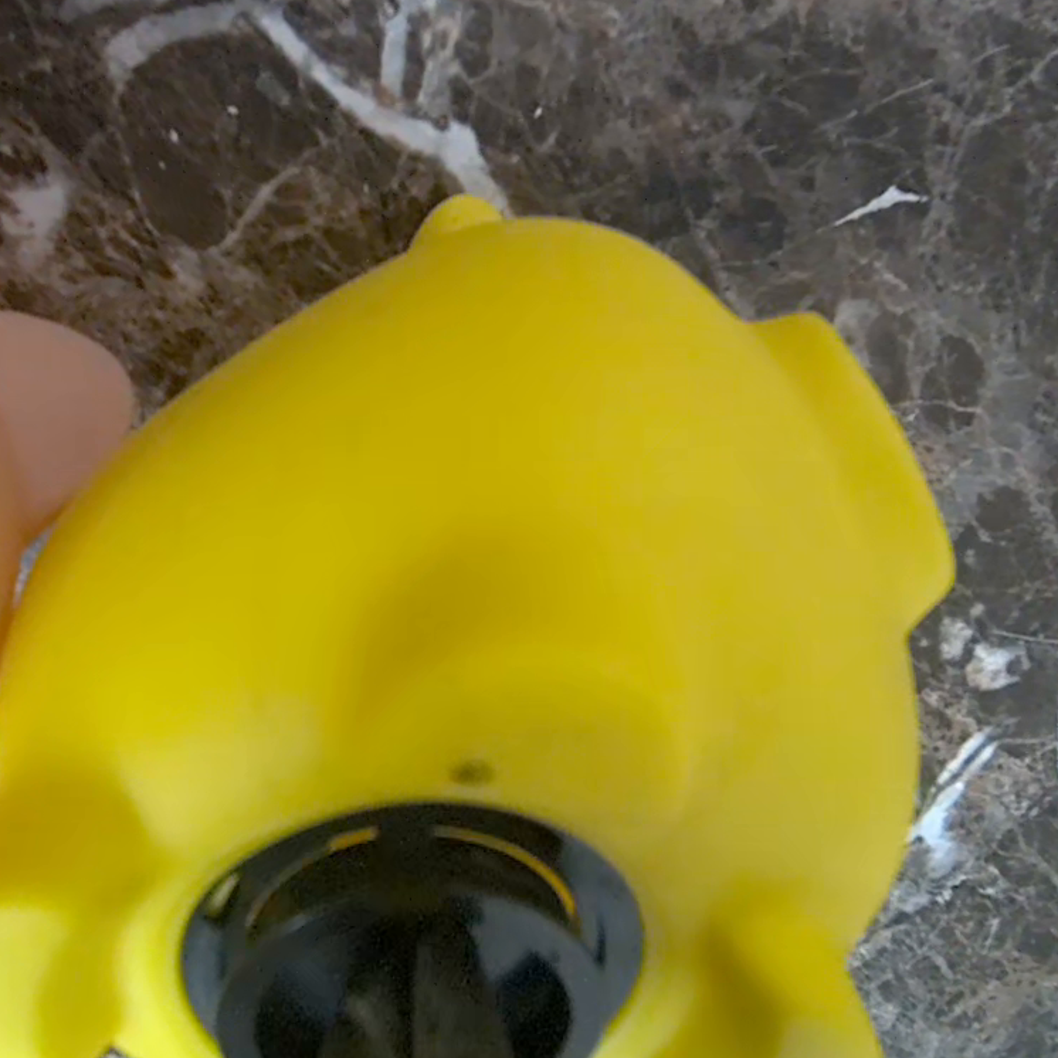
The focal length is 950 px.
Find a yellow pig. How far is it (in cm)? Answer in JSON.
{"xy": [455, 542], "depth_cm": 8.3}
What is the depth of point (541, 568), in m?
0.08
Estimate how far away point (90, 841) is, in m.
0.09
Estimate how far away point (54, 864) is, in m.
0.08
